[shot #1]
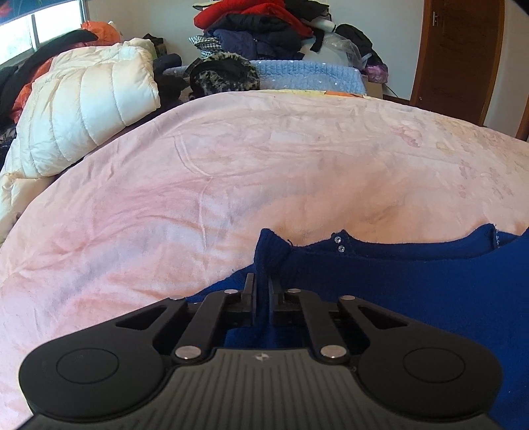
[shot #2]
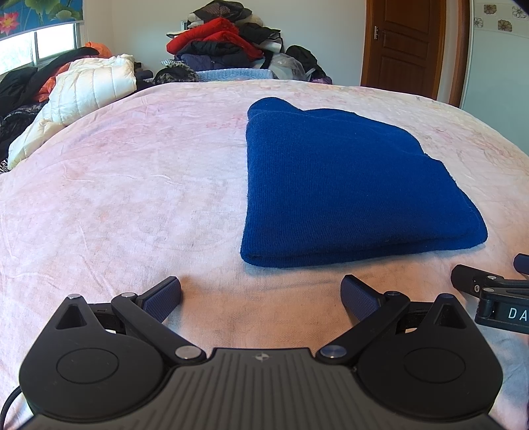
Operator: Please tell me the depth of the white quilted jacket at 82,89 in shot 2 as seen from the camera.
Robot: 0.488 metres
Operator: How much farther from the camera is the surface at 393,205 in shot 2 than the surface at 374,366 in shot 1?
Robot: 0.111 metres
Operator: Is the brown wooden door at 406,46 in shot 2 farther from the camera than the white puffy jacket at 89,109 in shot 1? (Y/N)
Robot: Y
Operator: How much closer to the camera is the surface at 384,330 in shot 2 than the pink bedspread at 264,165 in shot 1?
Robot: 0.179 metres
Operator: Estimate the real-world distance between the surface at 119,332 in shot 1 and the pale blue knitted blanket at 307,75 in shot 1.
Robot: 0.673 metres
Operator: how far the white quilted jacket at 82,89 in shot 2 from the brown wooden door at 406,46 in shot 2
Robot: 2.489 metres
